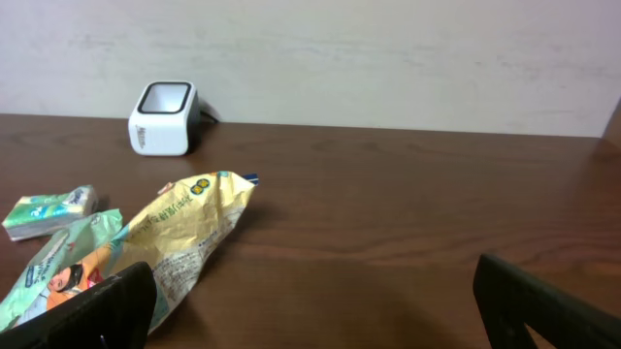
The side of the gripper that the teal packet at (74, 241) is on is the left.
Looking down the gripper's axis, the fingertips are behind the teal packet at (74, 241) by 15.0cm.
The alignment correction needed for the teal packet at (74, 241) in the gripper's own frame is 20.5cm left and 9.7cm down.
